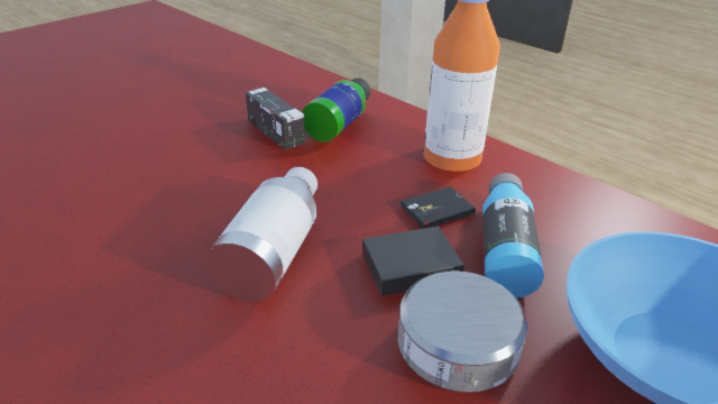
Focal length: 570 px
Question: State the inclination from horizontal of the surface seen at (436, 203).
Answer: 0°

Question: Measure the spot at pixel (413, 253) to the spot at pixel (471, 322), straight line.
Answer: 9.7 cm

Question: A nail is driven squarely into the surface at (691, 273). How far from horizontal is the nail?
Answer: 42°

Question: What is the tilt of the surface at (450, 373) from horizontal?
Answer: 90°

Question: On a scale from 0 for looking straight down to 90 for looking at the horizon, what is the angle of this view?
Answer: 55°

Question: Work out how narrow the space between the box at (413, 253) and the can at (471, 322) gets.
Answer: 1.7 cm

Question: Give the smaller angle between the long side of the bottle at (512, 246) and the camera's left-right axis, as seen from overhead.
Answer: 81°

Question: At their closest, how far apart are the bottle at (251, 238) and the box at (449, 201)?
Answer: 7.9 cm

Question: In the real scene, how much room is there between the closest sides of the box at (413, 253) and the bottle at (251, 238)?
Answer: 4.5 cm

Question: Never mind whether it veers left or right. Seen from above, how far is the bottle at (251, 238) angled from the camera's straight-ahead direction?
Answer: 15°

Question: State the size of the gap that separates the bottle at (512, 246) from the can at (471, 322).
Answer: 1.4 cm

